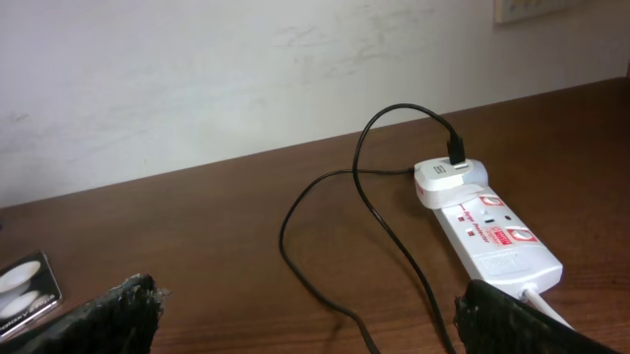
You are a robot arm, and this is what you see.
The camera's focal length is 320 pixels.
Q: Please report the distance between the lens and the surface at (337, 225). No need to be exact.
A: 16 inches
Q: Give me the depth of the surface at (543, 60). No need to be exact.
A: 22 inches
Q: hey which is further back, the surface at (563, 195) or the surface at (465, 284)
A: the surface at (563, 195)
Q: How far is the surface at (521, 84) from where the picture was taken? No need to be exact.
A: 23 inches
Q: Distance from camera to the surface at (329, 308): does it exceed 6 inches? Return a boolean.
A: true
